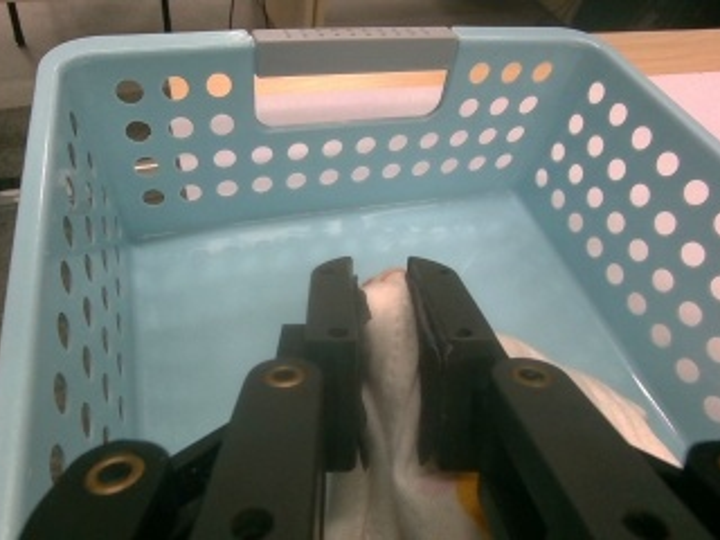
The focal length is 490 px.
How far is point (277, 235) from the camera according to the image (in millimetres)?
219

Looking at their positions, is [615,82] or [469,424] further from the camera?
[615,82]

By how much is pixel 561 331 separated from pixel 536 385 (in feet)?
0.517

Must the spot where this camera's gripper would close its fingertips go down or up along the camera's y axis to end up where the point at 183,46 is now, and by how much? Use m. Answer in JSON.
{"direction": "up", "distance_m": 0.082}

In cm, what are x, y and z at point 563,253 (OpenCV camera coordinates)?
(9.5, -0.8, 23.5)

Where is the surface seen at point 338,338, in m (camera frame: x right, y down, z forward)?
(-0.004, 0.011, 0.077)

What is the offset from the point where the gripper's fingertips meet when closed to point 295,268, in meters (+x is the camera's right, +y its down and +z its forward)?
(-0.031, -0.008, 0.095)

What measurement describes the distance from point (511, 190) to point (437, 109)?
7.2 cm

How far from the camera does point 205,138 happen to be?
183 mm

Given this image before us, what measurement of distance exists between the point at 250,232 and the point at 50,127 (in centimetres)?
10.0

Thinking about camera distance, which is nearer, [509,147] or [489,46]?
[489,46]

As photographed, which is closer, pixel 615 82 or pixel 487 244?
pixel 615 82

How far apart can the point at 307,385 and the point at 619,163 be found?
18.3 centimetres

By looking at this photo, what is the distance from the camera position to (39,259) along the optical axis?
100 millimetres

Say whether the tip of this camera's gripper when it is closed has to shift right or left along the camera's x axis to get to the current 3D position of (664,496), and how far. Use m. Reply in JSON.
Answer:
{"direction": "right", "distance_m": 0.027}

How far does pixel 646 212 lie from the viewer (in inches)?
7.58

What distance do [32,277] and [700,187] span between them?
201 millimetres

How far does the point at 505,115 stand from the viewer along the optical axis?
8.80 inches

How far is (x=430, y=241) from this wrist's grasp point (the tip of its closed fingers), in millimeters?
123

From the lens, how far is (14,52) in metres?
1.298

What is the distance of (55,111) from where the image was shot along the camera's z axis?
0.424ft

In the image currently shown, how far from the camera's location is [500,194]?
0.847 feet

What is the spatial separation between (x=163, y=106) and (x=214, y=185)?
4.0 centimetres

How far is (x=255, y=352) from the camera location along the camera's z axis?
183mm

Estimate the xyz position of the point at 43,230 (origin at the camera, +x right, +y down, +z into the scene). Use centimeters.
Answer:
(-7.1, -0.9, 10.5)

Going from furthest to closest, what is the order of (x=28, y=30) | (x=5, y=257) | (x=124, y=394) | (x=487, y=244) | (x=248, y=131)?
(x=28, y=30) > (x=5, y=257) > (x=487, y=244) > (x=248, y=131) > (x=124, y=394)

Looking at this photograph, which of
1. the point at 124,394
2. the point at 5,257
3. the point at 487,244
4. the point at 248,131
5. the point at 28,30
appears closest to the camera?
the point at 124,394
